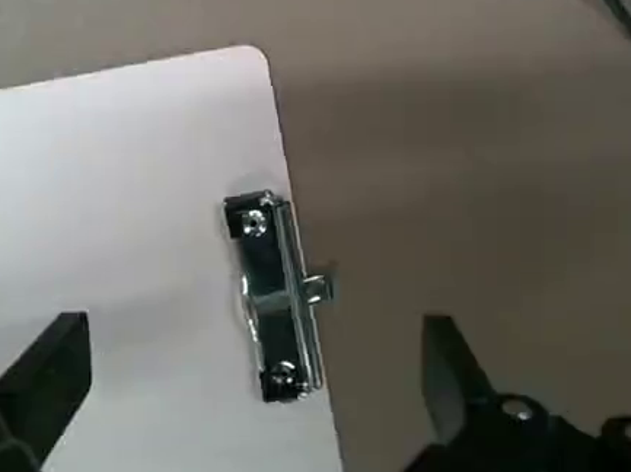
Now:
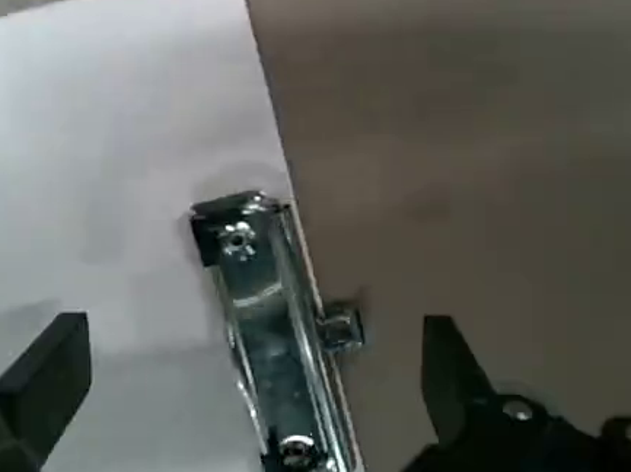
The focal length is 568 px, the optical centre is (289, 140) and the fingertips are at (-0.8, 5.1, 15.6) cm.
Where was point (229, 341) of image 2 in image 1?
[243, 290]
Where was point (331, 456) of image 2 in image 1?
[306, 377]
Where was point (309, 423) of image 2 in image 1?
[293, 353]
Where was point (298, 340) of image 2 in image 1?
[289, 293]
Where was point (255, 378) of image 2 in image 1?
[258, 317]
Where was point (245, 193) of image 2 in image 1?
[261, 191]
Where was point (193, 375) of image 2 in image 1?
[210, 314]
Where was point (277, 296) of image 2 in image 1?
[277, 262]
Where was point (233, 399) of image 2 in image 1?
[241, 334]
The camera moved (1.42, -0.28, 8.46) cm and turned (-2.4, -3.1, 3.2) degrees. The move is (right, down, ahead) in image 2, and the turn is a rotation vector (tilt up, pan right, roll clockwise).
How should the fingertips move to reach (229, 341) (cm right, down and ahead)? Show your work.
Match in image 1: (243, 290)
Lens distortion: small
Corrected for the turn = (243, 290) rotated by (2.4, 3.1, -3.2) degrees = (282, 266)
Shift in y = 266 - 341 = -75 px
Pixels from centre = 266 - 140 = 126 px
Depth = (focal length * move down - pixels from centre * move ahead) / shift = (568 * (-0.28) - 126 * 8.46) / (-75) = (-159.04 - 1065.96) / (-75) = -1225 / (-75) = 16.3 cm
Right of the camera = (x - centre x) * depth / focal length = (229 - 289) * 16.3 / 568 = -1.7 cm
Down from the camera = (y - centre y) * depth / focal length = (341 - 140) * 16.3 / 568 = 5.8 cm
Offset = (right, down, depth) - fingertips = (-1.7, 5.8, 16.3) - (-0.8, 5.1, 15.6) = (-0.9, 0.7, 0.7) cm
If I closed now, would that point be between the fingertips? maybe
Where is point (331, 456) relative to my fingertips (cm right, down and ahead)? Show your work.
Match in image 1: (306, 377)
Lens distortion: small
Corrected for the turn = (306, 377) rotated by (2.4, 3.1, -3.2) degrees = (349, 348)
Shift in y = 348 - 456 = -108 px
Pixels from centre = 348 - 140 = 208 px
Depth = (focal length * move down - pixels from centre * move ahead) / shift = (568 * (-0.28) - 208 * 8.46) / (-108) = (-159.04 - 1759.68) / (-108) = -1918.72 / (-108) = 17.8 cm
Right of the camera = (x - centre x) * depth / focal length = (331 - 289) * 17.8 / 568 = 1.3 cm
Down from the camera = (y - centre y) * depth / focal length = (456 - 140) * 17.8 / 568 = 9.9 cm
Offset = (right, down, depth) - fingertips = (1.3, 9.9, 17.8) - (-0.8, 5.1, 15.6) = (2.1, 4.8, 2.2) cm
If I closed now, would that point be between the fingertips? no
